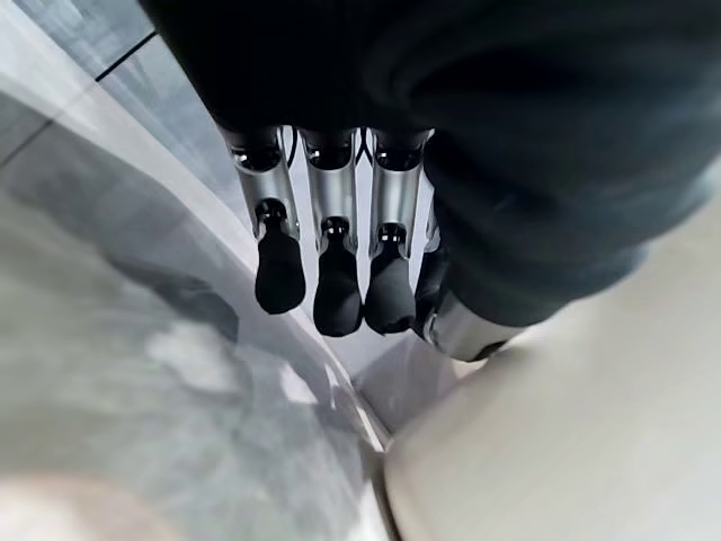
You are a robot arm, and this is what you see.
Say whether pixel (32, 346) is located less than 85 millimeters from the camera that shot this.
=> yes
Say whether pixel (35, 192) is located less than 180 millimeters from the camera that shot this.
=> yes
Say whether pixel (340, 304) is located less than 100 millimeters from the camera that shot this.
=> no
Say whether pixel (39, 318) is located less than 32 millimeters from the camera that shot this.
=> no
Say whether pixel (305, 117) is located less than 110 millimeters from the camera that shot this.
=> yes
